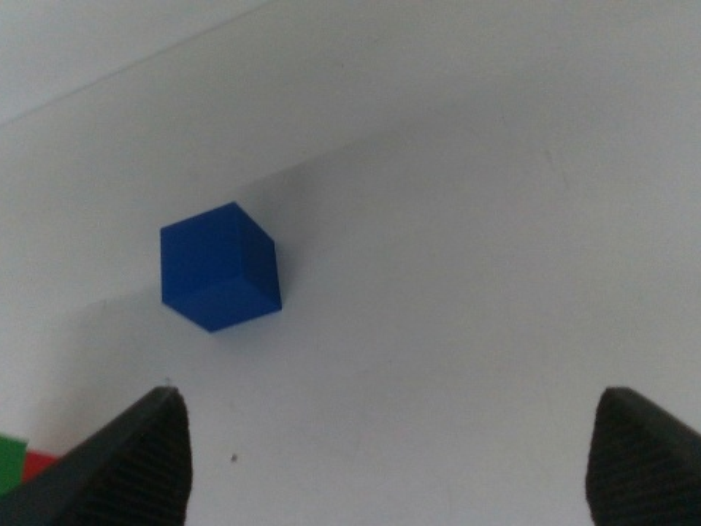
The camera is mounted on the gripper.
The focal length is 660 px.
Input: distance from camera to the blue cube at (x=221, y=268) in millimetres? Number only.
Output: 369
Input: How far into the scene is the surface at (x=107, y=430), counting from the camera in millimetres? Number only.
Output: 99
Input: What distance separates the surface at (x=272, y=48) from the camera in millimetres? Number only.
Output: 518
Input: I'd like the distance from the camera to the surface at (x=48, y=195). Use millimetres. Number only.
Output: 537
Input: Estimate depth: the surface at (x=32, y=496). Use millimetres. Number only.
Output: 80
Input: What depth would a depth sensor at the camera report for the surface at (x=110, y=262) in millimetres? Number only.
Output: 481
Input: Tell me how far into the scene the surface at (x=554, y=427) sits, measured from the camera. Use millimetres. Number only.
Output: 319
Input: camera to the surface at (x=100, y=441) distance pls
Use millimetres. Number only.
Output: 94
